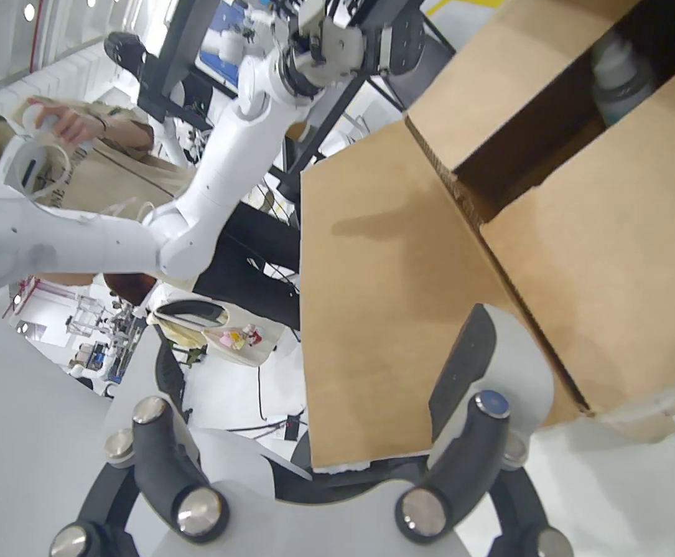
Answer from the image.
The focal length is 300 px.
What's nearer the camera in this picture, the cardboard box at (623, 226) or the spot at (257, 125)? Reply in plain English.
The cardboard box at (623, 226), it seems.
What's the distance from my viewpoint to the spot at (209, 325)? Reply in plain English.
Its depth is about 133.6cm.
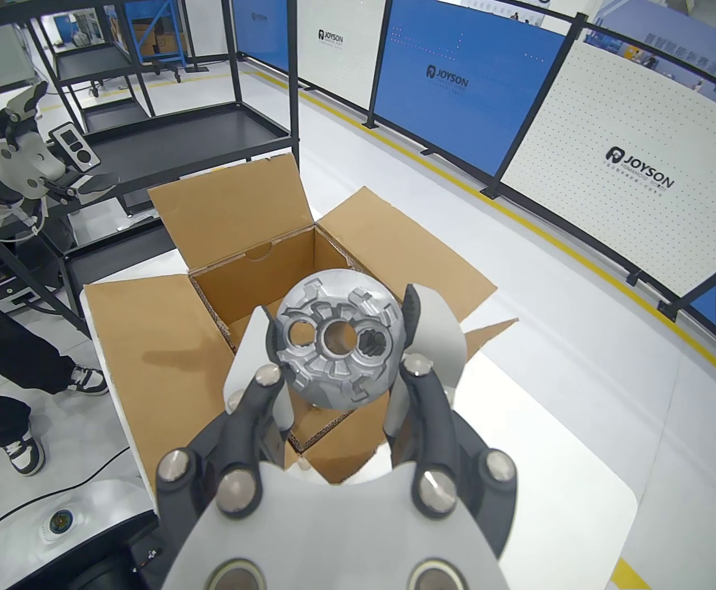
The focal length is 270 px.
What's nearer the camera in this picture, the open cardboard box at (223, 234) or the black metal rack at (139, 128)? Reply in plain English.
The open cardboard box, it seems.
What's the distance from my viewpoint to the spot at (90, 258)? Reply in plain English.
Its depth is about 86.7cm.
